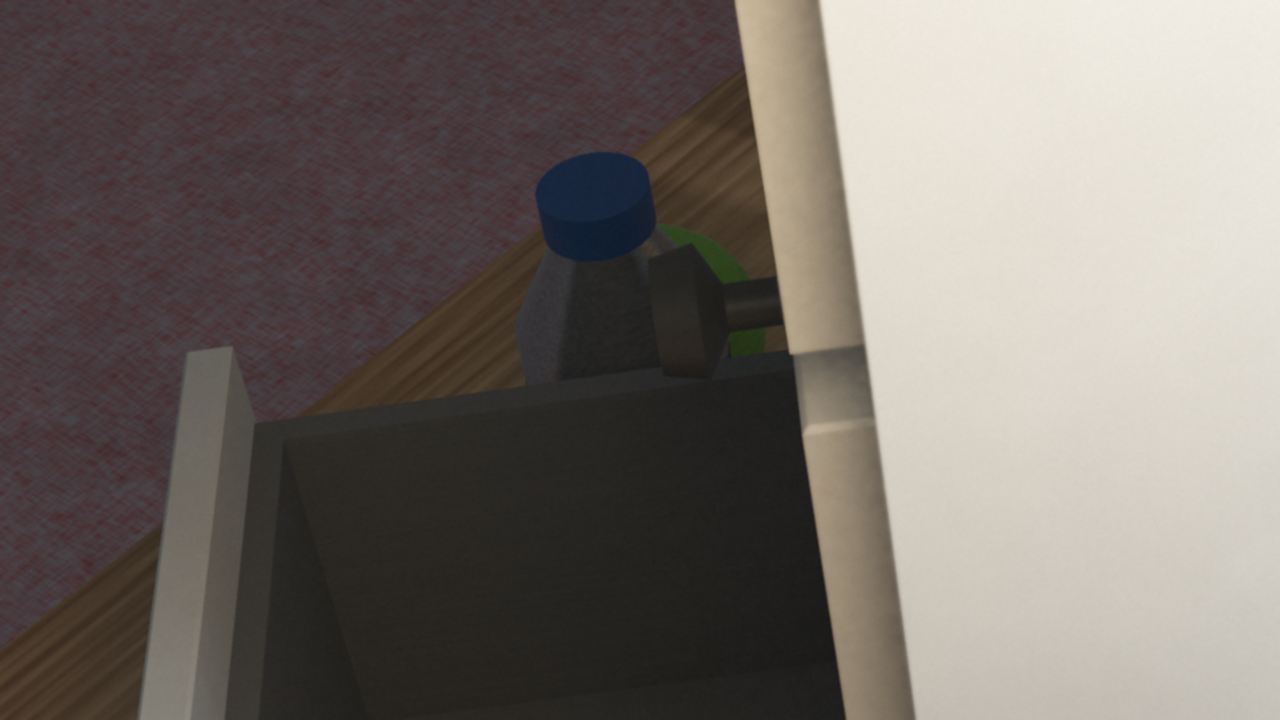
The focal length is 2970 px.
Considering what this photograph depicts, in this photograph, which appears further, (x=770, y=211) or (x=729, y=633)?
(x=729, y=633)

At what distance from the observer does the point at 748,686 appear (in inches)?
31.62

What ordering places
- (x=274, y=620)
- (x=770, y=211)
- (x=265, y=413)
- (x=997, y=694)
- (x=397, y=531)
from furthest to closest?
1. (x=265, y=413)
2. (x=397, y=531)
3. (x=274, y=620)
4. (x=997, y=694)
5. (x=770, y=211)

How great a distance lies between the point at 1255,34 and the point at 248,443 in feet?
1.302

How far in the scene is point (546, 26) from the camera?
7.501ft

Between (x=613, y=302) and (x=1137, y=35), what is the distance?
384 millimetres

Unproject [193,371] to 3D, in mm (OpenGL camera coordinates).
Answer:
(-110, -3, -734)

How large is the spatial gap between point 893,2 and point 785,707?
42.8 centimetres

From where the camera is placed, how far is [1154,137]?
407mm

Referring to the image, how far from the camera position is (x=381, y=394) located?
0.946 metres

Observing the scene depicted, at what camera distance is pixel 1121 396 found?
1.431ft

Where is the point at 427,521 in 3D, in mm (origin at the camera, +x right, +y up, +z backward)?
(-55, -42, -767)

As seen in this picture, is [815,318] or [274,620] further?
[274,620]

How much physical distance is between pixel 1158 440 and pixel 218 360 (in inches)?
13.62

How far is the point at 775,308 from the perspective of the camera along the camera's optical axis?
0.587 metres

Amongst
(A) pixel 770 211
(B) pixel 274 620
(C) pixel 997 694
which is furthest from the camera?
(B) pixel 274 620

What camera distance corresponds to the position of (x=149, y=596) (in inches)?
35.03

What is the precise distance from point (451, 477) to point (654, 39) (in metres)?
1.518

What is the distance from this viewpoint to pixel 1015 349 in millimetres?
430

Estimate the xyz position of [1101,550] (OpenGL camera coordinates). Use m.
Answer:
(0.071, -0.029, -0.456)

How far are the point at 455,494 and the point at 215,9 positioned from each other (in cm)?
167.3

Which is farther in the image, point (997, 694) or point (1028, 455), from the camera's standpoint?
point (997, 694)

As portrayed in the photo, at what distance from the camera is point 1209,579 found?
461mm
